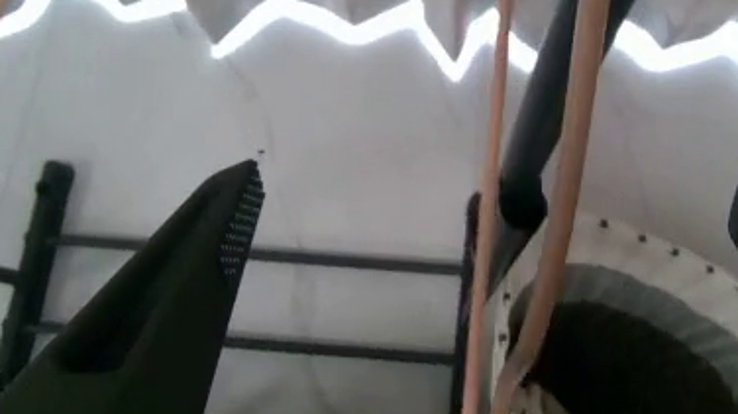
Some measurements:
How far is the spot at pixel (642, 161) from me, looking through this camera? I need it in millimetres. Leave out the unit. 1047
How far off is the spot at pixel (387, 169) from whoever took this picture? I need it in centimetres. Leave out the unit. 109.5
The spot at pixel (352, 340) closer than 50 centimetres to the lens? No
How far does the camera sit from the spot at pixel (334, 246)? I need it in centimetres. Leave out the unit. 107.4
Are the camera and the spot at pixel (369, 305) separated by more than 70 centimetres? Yes
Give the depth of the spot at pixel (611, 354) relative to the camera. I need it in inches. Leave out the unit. 35.1
